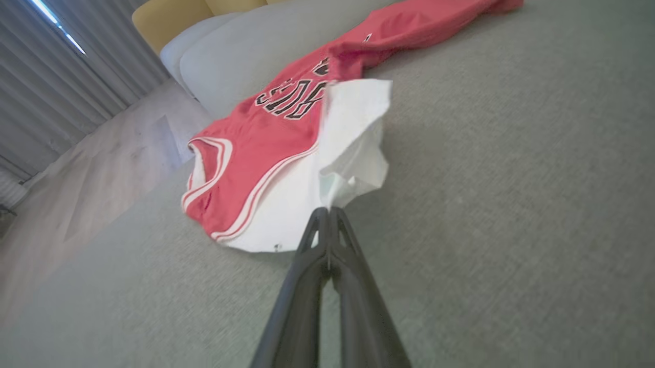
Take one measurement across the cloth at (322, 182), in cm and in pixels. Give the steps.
Real span ~ 12.9 cm
Edge pixels: (276, 251), (391, 82)
Apparent span = sqrt((391 - 276)**2 + (251 - 82)**2) = 204 px
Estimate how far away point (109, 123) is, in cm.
262.9
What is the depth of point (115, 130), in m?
2.30
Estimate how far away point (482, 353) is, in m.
0.09
